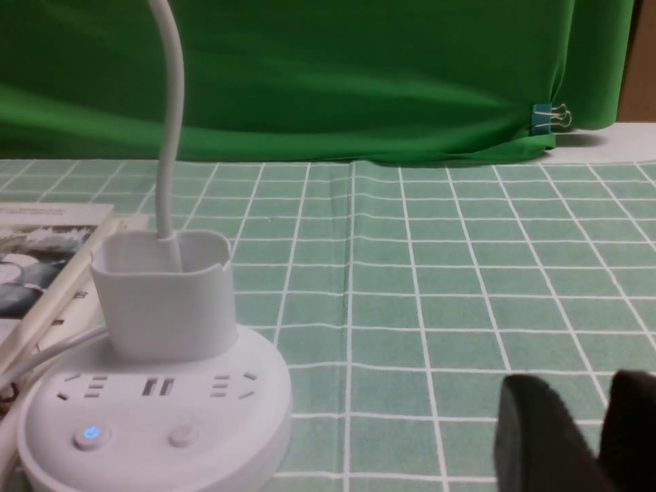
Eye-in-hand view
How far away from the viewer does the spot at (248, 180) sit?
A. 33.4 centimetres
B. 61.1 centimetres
B.
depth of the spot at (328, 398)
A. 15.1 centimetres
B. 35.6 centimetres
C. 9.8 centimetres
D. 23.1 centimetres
B.
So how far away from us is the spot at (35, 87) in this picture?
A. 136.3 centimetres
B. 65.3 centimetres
B.
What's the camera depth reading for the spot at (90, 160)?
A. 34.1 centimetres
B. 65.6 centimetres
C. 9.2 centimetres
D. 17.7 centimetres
B.
